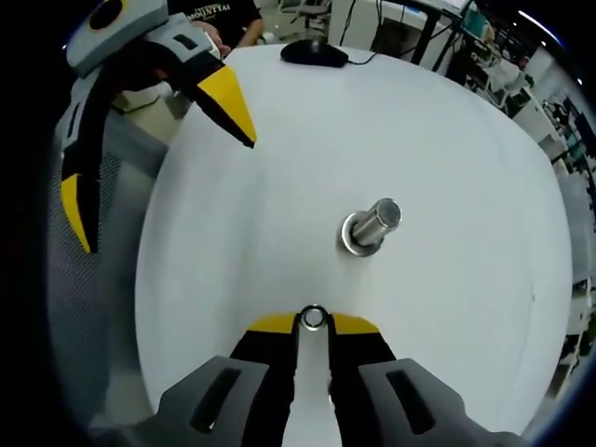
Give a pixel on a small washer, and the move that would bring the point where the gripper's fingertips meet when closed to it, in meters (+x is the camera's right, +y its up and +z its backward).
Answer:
(313,318), offset (0.003, -0.009, -0.019)

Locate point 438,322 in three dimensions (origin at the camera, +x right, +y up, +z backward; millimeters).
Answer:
(132, -94, -146)

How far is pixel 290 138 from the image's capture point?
194mm

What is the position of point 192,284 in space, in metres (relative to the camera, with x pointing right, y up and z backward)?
(-0.103, -0.052, -0.155)

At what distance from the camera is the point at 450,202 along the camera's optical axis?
0.178 m

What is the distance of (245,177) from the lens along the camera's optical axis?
0.596 feet

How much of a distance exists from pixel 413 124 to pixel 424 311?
0.224 meters

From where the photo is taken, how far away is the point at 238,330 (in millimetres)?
146

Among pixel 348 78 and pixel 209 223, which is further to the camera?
pixel 348 78

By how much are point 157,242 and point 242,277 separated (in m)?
0.104

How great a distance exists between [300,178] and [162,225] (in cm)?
15.2

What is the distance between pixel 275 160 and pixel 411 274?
0.169 metres

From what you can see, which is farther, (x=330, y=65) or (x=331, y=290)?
(x=330, y=65)

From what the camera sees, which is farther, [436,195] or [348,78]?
[348,78]

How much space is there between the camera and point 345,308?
0.152m

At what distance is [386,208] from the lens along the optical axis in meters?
0.103

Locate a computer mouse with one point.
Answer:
[315,54]

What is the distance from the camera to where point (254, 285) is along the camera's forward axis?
15.7 centimetres

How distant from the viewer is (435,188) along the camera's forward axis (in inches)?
7.16
